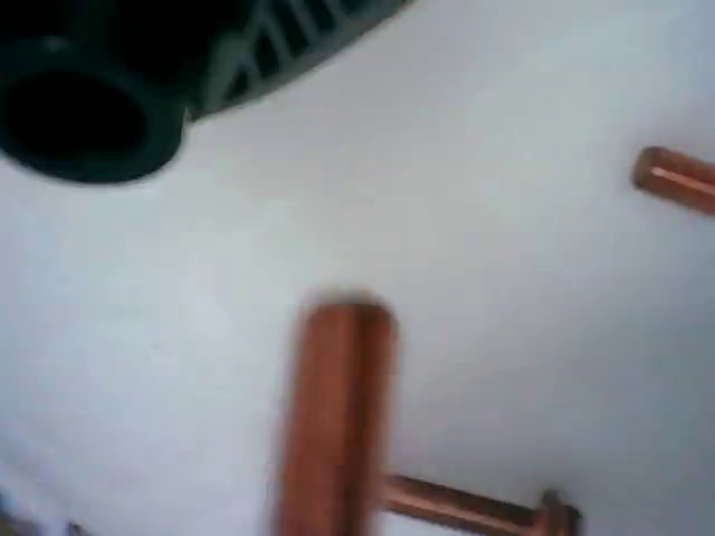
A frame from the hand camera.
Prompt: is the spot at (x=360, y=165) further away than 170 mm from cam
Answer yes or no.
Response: no

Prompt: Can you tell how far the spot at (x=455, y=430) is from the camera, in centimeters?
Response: 14.0 cm

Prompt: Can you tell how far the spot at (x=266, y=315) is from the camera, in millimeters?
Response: 131 mm

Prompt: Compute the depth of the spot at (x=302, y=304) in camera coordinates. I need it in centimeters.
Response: 13.1 cm

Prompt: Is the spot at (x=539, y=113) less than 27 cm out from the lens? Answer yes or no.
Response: yes

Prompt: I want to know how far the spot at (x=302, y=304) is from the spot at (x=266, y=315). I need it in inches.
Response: 0.4 in

